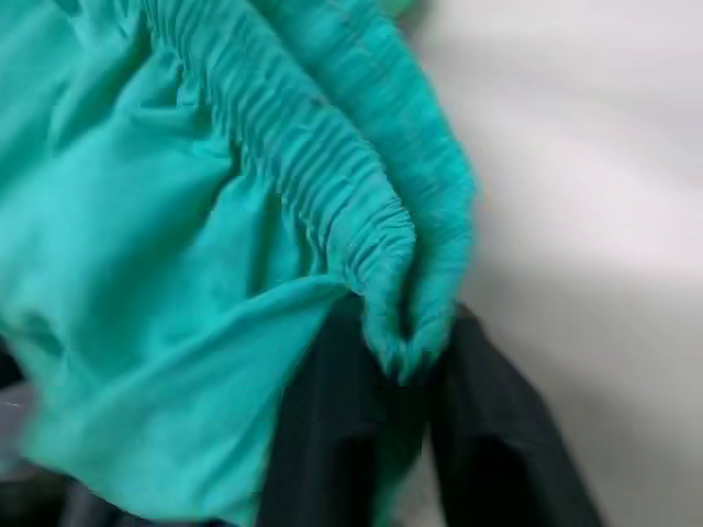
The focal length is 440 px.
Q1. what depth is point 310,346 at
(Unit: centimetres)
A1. 6.8 centimetres

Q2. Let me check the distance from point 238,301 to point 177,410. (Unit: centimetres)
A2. 2.8 centimetres

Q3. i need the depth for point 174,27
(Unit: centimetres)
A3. 9.3 centimetres

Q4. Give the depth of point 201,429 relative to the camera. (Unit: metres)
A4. 0.094 metres

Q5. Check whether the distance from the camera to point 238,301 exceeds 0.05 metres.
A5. yes

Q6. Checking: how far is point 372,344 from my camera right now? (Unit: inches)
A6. 2.7 inches

